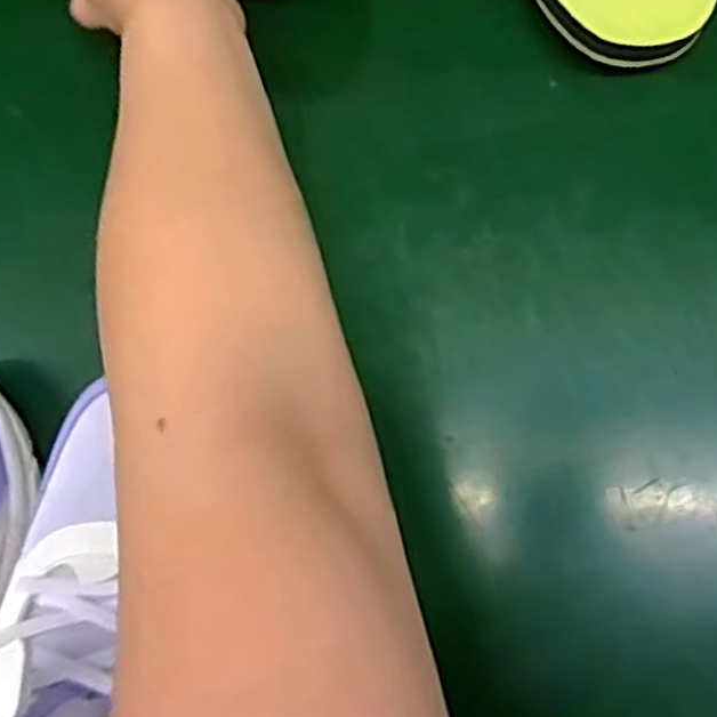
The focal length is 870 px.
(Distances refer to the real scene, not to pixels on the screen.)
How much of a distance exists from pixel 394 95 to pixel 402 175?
43mm

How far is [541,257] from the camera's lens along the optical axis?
0.42 meters

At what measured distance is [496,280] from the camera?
1.389 feet

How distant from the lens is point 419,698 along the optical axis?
0.21 m

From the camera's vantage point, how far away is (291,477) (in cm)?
22.9

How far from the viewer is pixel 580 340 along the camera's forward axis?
412 millimetres

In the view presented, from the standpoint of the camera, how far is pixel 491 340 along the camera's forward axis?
420 mm

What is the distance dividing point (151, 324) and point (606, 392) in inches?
9.30

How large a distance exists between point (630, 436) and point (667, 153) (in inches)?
5.58

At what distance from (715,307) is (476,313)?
11.5 cm

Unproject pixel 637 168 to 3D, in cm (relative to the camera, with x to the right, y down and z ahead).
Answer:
(14.1, -9.6, 41.5)

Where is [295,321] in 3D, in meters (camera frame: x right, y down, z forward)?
(-0.017, -0.012, 0.265)

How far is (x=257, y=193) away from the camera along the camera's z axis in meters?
0.29

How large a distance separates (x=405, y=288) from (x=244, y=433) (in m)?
0.21

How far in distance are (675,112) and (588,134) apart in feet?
0.15

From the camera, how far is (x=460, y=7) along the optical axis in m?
0.44

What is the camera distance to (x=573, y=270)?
41.7cm

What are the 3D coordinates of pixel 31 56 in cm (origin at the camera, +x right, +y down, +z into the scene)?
(-17.2, -16.4, 48.6)
